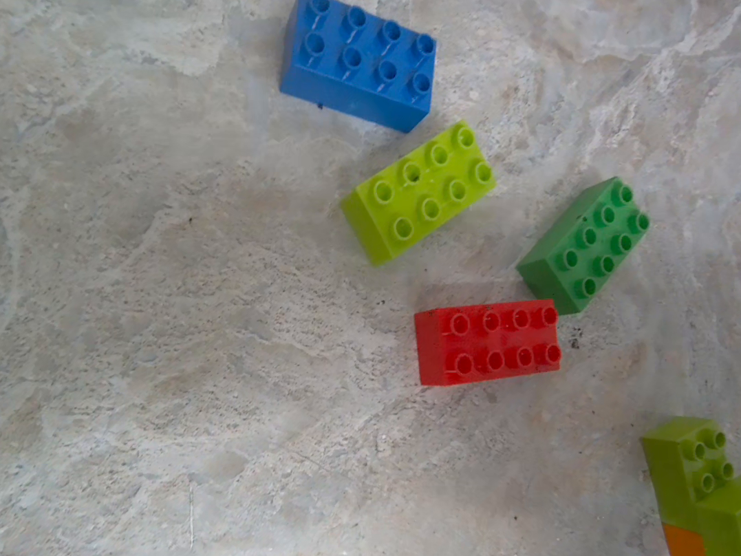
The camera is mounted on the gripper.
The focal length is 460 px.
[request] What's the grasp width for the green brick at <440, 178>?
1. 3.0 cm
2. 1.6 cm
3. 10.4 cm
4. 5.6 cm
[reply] 1.
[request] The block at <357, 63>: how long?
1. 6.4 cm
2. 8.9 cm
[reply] 1.
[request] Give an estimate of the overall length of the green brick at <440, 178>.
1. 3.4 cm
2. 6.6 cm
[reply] 2.
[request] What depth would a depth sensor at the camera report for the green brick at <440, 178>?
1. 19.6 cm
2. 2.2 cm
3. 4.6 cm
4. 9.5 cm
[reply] 1.
